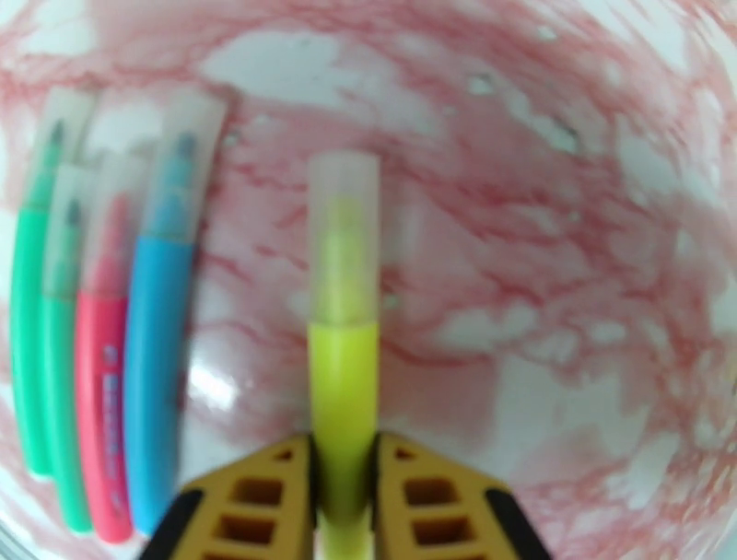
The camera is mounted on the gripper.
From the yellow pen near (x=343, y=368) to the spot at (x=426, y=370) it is 30 mm.
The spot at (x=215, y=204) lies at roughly 93 mm from the camera.
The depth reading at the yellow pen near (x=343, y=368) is 79 mm.
